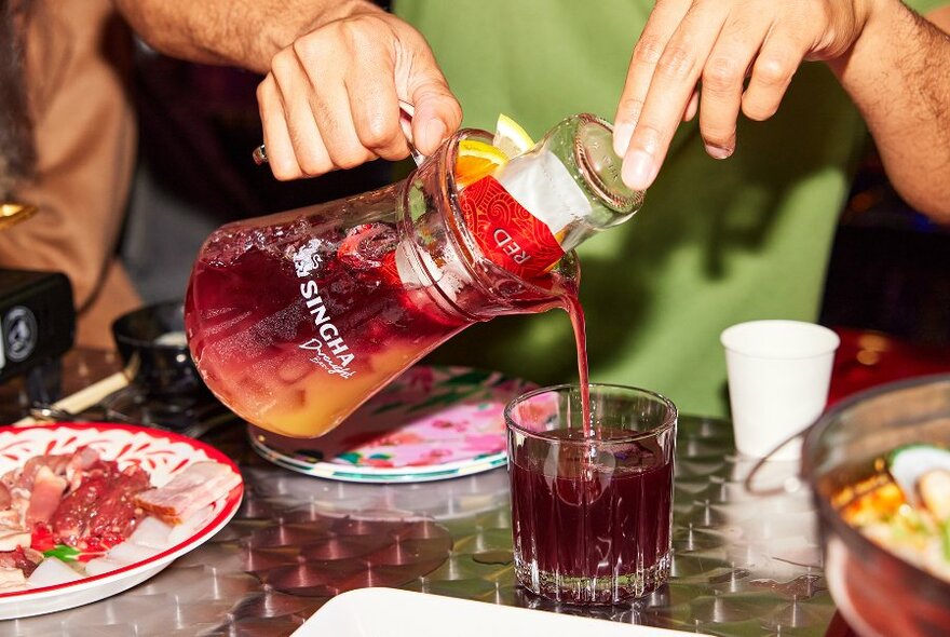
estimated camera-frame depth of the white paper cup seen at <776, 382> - 101.7 cm
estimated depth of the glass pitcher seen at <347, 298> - 88.2 cm
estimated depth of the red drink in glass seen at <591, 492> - 86.6 cm
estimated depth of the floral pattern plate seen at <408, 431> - 108.6 cm
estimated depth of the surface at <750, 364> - 102.2 cm
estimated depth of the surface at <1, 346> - 112.6 cm
